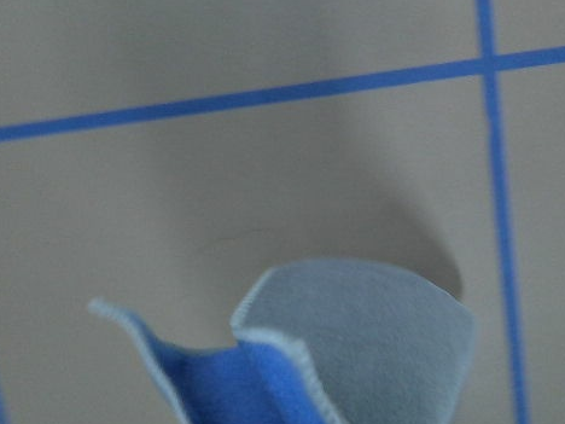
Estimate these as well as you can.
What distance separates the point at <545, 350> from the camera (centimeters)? ~37.7 cm
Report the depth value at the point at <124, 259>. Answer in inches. ~16.2 in
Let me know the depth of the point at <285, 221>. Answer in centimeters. ~39.0 cm
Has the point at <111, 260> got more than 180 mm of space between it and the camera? yes
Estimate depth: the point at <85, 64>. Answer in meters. ~0.394 m
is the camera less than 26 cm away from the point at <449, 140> no
